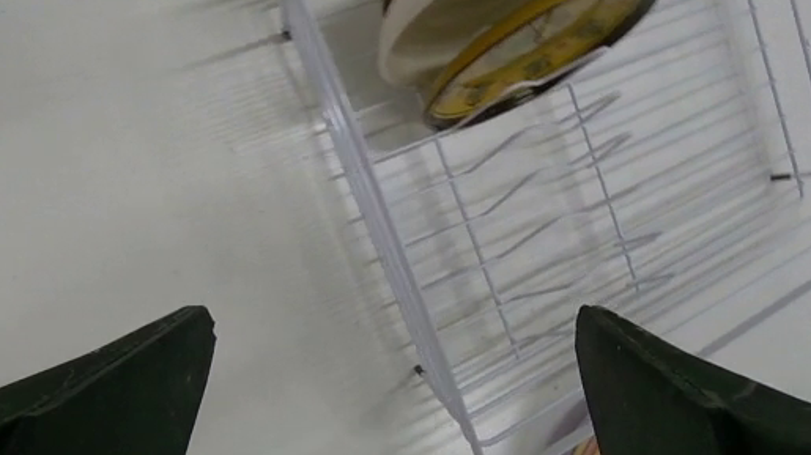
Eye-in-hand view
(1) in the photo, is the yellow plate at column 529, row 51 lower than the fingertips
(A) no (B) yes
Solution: A
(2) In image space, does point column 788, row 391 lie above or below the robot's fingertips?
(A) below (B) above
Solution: A
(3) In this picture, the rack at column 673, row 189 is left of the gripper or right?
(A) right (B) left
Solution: A
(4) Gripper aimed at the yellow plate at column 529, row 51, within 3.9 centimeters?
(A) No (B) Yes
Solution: A
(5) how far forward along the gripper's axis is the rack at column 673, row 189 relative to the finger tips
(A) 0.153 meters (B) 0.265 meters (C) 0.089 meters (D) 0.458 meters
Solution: B
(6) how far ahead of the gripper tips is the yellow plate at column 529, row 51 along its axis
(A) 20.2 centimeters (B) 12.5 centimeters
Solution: A
